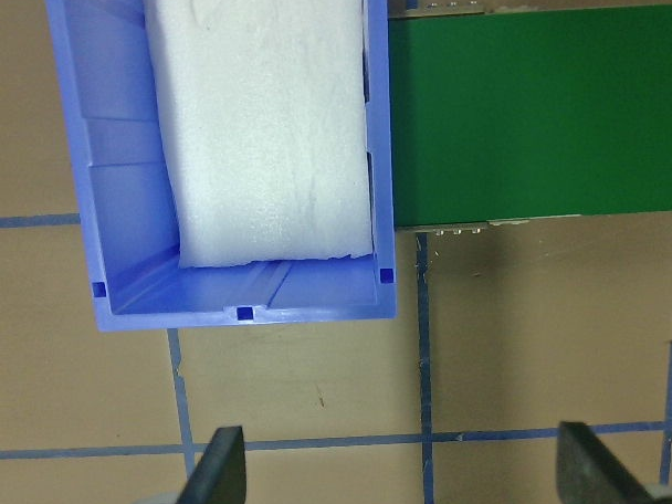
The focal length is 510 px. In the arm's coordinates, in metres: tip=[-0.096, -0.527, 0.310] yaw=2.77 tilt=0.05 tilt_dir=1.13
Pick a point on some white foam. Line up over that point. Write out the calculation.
White foam: pixel (259, 79)
Where the gripper would land: (378, 295)
Offset right in the picture ≈ -0.090 m
Offset up in the picture ≈ 0.154 m
Picture right, in the arm's axes = (cos(yaw), sin(yaw)) = (cos(2.77), sin(2.77)) = (-0.932, 0.363)
Picture up, in the arm's axes = (-sin(yaw), cos(yaw)) = (-0.363, -0.932)
Move = offset right × picture right + offset up × picture up = -0.090 × (-0.932, 0.363) + 0.154 × (-0.363, -0.932) = (0.028, -0.176) m
New position = tip + move = (-0.096, -0.527) + (0.028, -0.176) = (-0.068, -0.703) m
Length of the move = √(0.028² + (-0.176)²) = 0.178 m
Lined up before moving (within 0.02 m)? 0.178 ≥ 0.02, so no
